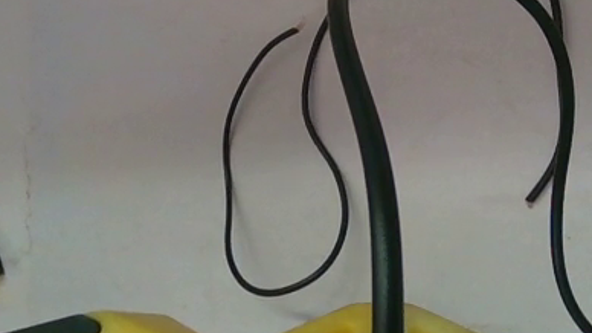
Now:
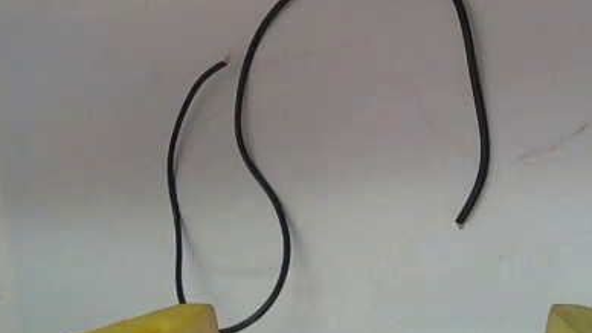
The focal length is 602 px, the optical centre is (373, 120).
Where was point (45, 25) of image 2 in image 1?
out of view
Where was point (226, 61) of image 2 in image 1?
[298, 28]
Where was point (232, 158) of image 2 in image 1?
[295, 127]
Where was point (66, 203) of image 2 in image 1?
[111, 163]
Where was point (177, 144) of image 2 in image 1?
[236, 112]
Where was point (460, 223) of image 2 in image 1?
[529, 202]
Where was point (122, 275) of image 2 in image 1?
[163, 237]
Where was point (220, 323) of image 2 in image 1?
[262, 290]
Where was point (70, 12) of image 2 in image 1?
out of view
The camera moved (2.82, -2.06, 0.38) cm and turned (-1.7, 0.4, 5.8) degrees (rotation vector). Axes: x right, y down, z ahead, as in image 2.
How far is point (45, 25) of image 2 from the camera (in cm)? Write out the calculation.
In image 1: out of view, so can't triangulate
Depth by eye ≈ 39.3 cm
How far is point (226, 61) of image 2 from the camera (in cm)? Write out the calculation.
In image 1: (298, 28)
Lens distortion: small
Without the rotation = (298, 28) rotated by (1.7, -0.4, -5.8) degrees = (283, 18)
Shift in x = 283 − 226 = 57 px
Pixels from centre = 283 − 373 = -90 px
Depth = (focal length × move right − pixels from centre × move ahead) ÷ shift = (602 × 2.82 − (-90) × 0.38) ÷ 57 = (1697.64 − (-34.2)) ÷ 57 = 1731.84 ÷ 57 = 30.4 cm
